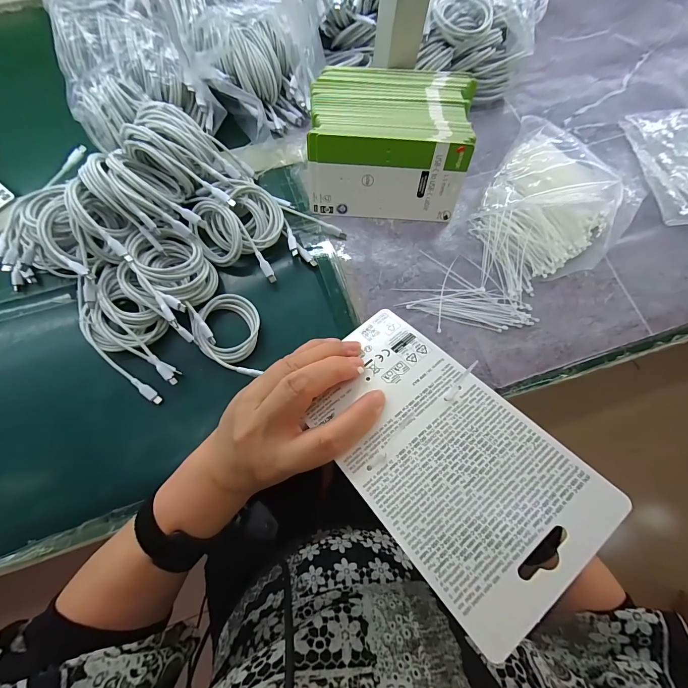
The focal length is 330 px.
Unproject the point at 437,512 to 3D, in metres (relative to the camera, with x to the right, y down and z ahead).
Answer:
(0.049, 0.088, 0.176)

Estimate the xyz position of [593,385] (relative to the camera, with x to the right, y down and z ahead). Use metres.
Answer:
(1.505, 0.251, 2.016)

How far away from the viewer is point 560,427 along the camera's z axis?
2235mm

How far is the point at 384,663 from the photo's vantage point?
227 millimetres

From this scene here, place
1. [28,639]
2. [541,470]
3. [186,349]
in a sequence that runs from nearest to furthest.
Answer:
[541,470] < [28,639] < [186,349]

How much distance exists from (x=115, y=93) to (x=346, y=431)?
0.503 meters

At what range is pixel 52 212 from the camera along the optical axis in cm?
38.3

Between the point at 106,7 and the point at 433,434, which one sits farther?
the point at 106,7

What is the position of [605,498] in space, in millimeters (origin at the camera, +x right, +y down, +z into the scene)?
(129, 76, 165)

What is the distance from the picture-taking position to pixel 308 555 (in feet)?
1.303

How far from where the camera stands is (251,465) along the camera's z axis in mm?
200

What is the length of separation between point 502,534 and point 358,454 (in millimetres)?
83

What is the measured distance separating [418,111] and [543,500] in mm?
415

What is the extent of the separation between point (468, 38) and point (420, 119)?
196mm

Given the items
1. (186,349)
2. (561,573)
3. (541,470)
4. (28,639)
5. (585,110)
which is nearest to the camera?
(561,573)

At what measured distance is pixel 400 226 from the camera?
458mm

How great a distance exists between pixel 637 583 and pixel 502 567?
2.476 metres

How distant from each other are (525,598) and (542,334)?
0.333 m

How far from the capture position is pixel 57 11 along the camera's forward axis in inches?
17.21

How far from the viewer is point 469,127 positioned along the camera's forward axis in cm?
38.4

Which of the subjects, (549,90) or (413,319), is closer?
(413,319)

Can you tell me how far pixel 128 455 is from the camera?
0.375 meters

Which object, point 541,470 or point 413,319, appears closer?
point 541,470
